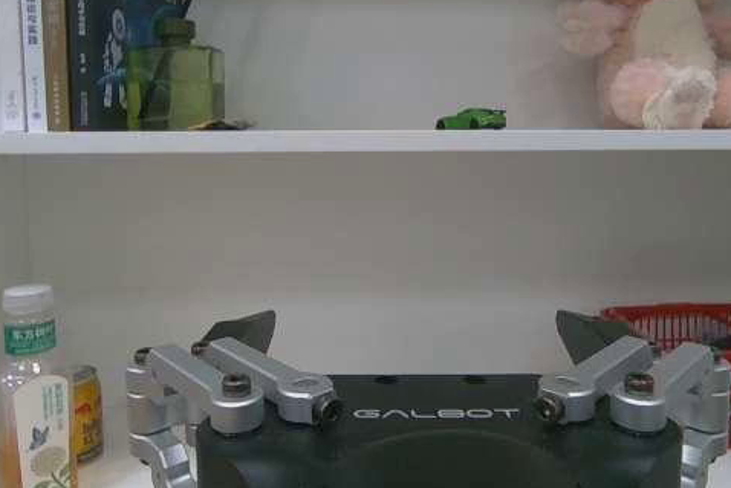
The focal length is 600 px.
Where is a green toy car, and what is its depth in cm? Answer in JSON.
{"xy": [471, 118], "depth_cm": 62.5}
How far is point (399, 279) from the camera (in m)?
0.78
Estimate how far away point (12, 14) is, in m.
0.54
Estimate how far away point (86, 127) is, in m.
0.56
